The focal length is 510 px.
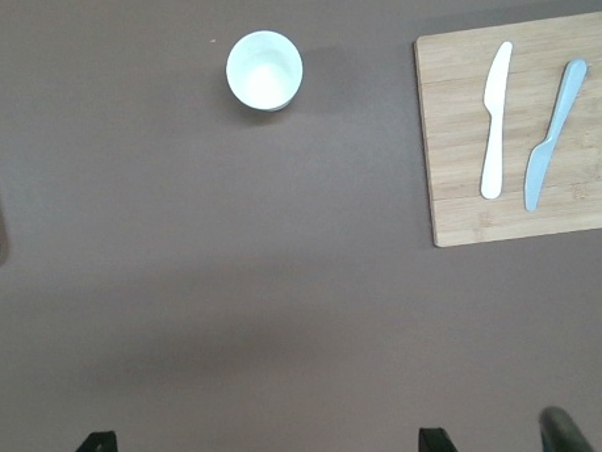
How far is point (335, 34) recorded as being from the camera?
593mm

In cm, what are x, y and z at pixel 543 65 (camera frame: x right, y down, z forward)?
(27.2, -18.0, 57.6)

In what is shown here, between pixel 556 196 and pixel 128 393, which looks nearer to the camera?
pixel 556 196

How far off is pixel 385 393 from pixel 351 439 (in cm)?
7.3

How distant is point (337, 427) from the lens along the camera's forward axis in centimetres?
62.2

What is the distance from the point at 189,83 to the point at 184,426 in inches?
16.55

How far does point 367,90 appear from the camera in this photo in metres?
0.596

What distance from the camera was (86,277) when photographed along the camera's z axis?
620 millimetres

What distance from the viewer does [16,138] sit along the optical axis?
2.006 ft

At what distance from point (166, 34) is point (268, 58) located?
0.142 metres

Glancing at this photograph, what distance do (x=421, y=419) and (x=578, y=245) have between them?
283 mm

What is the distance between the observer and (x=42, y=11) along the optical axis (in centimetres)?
60.1

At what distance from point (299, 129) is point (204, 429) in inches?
15.28

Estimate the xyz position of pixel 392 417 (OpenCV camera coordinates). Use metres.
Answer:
(0.113, 0.238, 0.619)

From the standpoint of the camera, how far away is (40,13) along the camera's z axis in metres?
0.601

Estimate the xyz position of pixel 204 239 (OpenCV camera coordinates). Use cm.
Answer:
(-11.6, 1.7, 61.2)

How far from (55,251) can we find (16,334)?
0.119 metres

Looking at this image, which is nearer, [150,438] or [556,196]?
[556,196]

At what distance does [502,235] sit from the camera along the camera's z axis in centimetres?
59.0

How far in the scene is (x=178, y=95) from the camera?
60.3 cm
